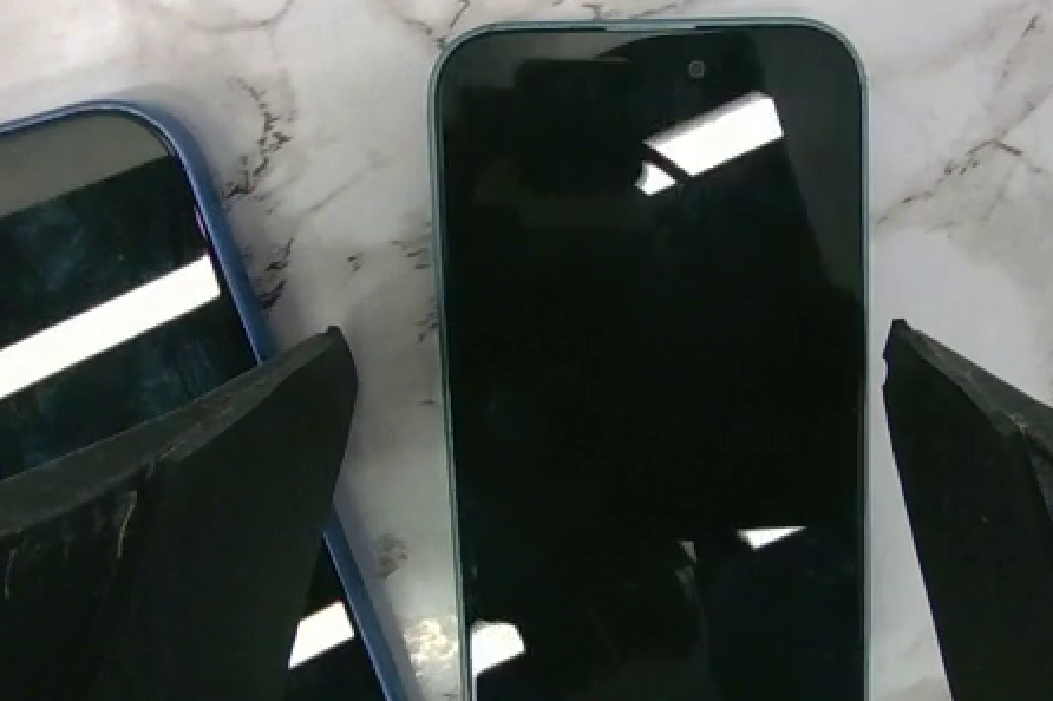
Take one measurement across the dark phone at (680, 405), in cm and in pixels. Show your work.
Physical size ≈ 7.3 cm
Opposite edges: (445, 416), (865, 397)
Apparent size = √((865 − 445)² + (416 − 397)²) = 420 px
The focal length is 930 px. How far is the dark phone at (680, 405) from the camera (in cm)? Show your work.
Depth = focal length × physical size ÷ apparent size = 930 × 7.3 ÷ 420 = 16.2 cm
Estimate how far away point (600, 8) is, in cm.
15.4
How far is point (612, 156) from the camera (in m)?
0.15
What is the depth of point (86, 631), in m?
0.08
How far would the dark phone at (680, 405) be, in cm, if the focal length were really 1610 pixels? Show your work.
Depth = focal length × physical size ÷ apparent size = 1610 × 7.3 ÷ 420 = 28.0 cm
